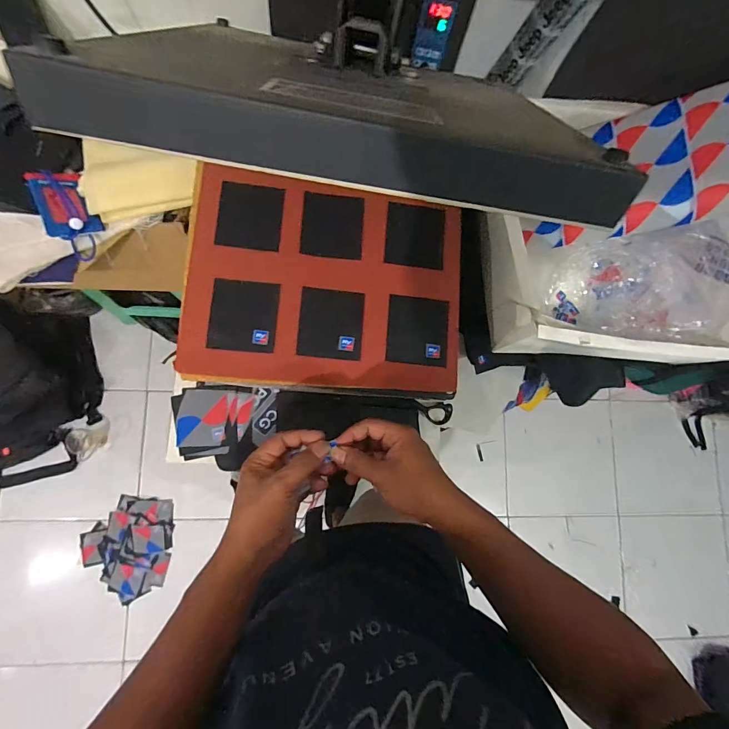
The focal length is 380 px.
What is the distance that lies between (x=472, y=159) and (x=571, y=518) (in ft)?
4.633

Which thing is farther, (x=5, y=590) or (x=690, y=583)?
(x=690, y=583)

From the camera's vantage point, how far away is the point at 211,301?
515 millimetres

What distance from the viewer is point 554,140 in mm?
270

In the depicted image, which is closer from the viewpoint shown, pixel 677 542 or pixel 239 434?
pixel 239 434

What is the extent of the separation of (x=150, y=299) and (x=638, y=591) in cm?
187.8

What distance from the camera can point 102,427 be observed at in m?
1.184

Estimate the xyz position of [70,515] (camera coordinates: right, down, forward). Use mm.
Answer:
(-895, 461, 1146)

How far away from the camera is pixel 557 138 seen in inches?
10.73

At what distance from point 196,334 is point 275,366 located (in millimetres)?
112

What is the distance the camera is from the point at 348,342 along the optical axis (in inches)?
20.90

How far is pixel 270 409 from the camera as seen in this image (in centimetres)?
65.0

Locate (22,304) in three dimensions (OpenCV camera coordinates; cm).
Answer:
(-100.5, -17.7, 110.7)

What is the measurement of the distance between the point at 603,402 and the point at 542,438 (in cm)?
25.0

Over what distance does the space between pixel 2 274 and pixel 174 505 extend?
851 mm

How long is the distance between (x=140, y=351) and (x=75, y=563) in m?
0.675

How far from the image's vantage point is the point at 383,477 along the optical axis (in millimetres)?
356

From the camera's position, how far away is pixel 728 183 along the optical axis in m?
0.510

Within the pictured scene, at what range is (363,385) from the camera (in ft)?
1.743

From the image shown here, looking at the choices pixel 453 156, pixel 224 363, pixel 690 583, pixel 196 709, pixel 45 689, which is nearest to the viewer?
pixel 453 156

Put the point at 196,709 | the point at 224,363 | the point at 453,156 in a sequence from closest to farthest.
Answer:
the point at 453,156 < the point at 196,709 < the point at 224,363

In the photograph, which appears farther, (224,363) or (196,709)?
(224,363)

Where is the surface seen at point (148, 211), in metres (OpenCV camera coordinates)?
(-0.372, -0.264, 0.650)
